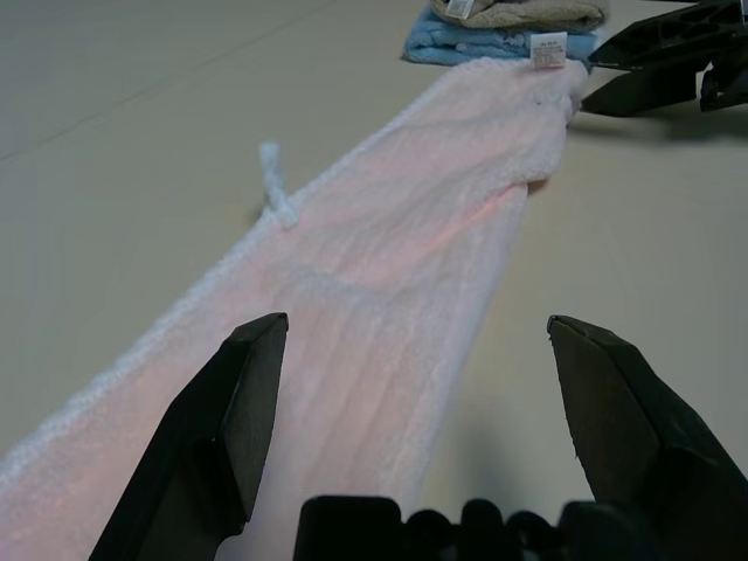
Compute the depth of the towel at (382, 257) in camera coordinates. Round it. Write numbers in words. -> twenty-three centimetres
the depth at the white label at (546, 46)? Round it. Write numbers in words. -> thirty-five centimetres
